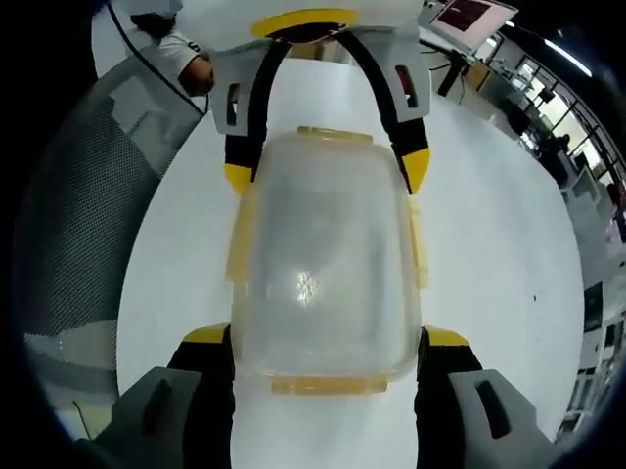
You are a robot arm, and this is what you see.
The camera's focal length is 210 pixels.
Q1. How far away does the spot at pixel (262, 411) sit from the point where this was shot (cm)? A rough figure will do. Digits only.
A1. 13

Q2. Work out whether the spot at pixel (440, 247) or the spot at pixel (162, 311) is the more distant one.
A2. spot at pixel (440, 247)

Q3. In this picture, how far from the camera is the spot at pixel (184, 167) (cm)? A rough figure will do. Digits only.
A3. 21

